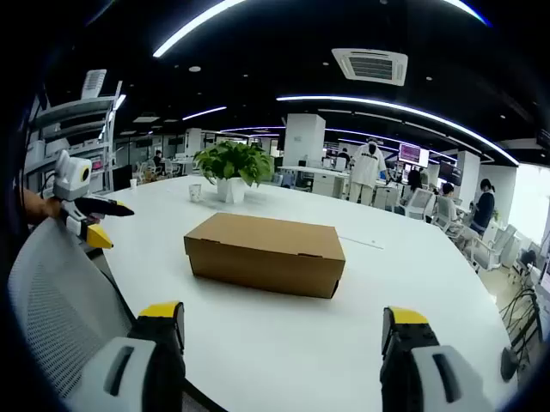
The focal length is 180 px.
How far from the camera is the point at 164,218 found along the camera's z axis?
23.99 inches

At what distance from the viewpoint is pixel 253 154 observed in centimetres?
80.2

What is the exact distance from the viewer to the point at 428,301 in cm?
28.2

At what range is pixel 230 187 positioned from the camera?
2.681 feet

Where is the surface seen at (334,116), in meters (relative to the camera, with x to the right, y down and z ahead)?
(1.729, -3.574, 5.163)

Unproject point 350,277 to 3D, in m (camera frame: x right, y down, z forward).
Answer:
(0.153, 0.127, 0.382)

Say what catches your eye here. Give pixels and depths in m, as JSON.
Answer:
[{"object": "potted plant", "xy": [232, 167], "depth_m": 0.718}]

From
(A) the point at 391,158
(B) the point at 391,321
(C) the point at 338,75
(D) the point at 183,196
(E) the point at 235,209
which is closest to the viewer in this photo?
(B) the point at 391,321

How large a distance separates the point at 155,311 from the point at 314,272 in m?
0.255

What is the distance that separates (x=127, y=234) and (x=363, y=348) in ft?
2.319

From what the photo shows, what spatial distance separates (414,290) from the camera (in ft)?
1.062

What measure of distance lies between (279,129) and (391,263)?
6.097m

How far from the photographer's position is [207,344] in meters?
0.198

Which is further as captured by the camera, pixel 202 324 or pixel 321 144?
pixel 321 144

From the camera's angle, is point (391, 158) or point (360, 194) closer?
point (360, 194)

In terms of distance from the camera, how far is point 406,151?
2554 mm

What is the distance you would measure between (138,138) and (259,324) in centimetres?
752.4

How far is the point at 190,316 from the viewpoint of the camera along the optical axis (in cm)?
24.0
